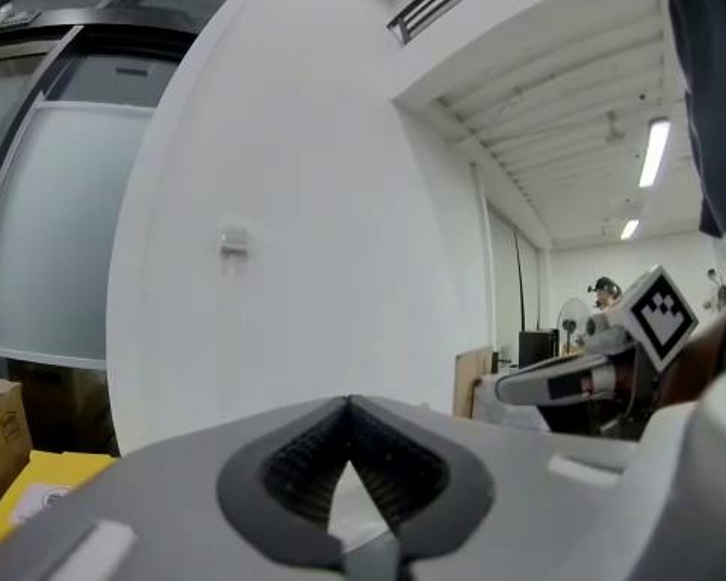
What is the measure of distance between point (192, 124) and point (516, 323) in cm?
379.6

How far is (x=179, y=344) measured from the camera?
54.3 centimetres

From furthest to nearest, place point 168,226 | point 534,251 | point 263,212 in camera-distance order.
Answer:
point 534,251 > point 263,212 > point 168,226

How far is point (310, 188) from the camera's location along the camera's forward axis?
86.1 cm

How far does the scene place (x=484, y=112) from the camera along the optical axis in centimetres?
152.7

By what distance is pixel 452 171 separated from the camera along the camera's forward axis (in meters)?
1.670

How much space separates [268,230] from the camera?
2.444 ft

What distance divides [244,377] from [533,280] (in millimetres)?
4834

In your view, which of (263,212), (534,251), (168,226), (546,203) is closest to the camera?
(168,226)

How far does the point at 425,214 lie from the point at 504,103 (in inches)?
49.93

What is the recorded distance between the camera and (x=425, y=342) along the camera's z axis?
1.246 meters

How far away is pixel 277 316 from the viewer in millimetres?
747

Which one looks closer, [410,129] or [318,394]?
[318,394]

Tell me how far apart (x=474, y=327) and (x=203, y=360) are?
1702 mm

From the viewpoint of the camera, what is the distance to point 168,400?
0.501m

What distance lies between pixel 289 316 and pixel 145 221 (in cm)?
56.2

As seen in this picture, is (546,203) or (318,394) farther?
(546,203)

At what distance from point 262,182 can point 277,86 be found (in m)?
0.524

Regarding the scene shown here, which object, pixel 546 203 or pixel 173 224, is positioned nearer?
pixel 173 224

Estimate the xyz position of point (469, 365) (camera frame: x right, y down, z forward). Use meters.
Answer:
(0.757, 0.525, 1.518)

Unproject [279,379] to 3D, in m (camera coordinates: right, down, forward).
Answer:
(-0.287, 0.310, 0.731)

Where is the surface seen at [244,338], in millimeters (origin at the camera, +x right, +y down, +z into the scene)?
(-381, 156, 671)

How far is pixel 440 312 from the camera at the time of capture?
1.361 metres
